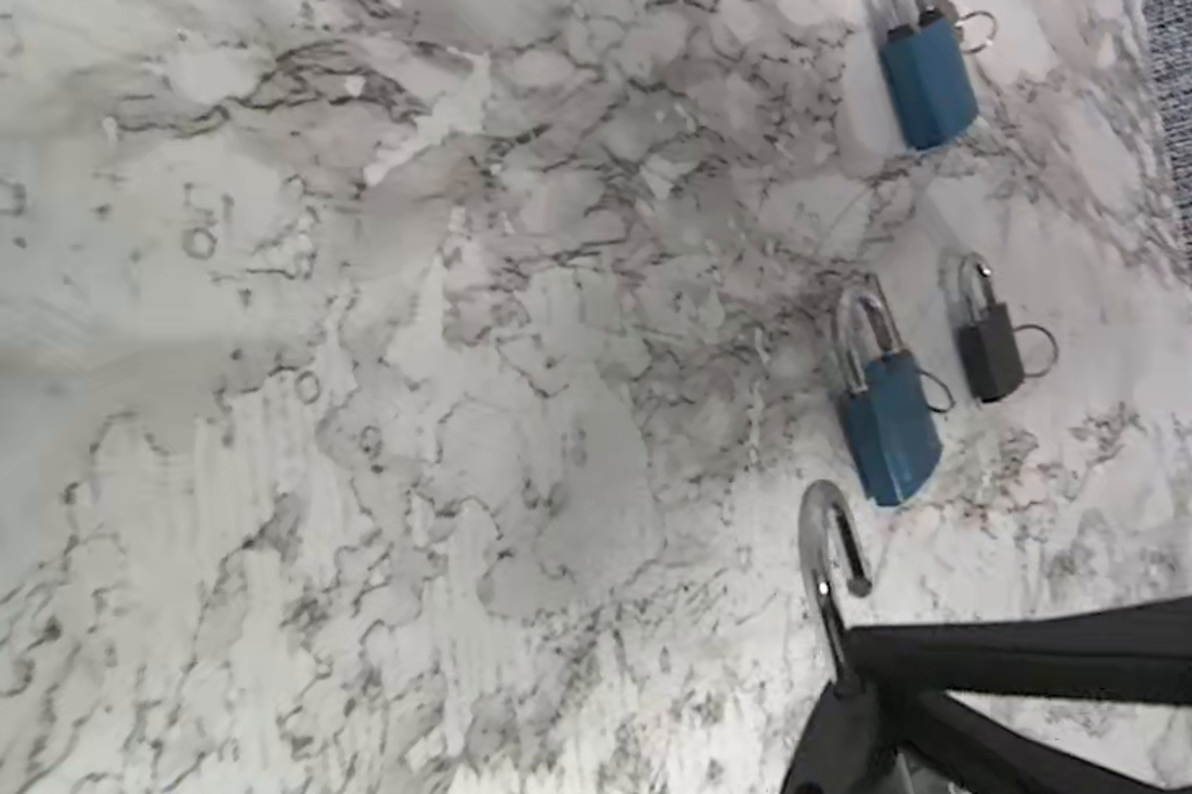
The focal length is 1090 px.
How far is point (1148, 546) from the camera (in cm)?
54.0
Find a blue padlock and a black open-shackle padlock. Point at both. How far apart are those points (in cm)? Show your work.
Blue padlock: at (891, 429), depth ≈ 33.6 cm
Black open-shackle padlock: at (988, 328), depth ≈ 41.2 cm
Difference across the image ≈ 6.3 cm
Depth difference = 41.2 - 33.6 = 7.6 cm
Distance = √(difference across the image² + depth difference²) = √(6.3² + 7.6²) = 9.9 cm
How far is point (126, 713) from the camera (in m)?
0.167
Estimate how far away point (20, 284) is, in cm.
16.5
